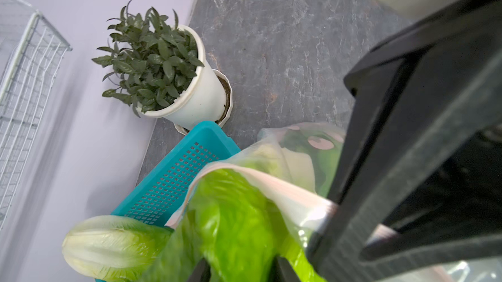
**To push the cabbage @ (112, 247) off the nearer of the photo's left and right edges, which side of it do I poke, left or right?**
right

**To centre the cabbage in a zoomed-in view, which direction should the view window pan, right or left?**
left

